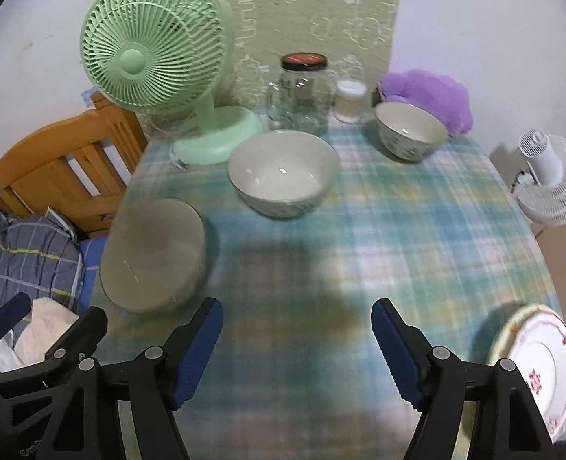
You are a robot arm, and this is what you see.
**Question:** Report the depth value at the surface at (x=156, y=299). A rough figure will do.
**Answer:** 0.19m

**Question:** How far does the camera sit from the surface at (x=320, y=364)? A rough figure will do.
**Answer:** 0.22m

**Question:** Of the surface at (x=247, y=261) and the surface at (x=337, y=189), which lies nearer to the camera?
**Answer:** The surface at (x=247, y=261)

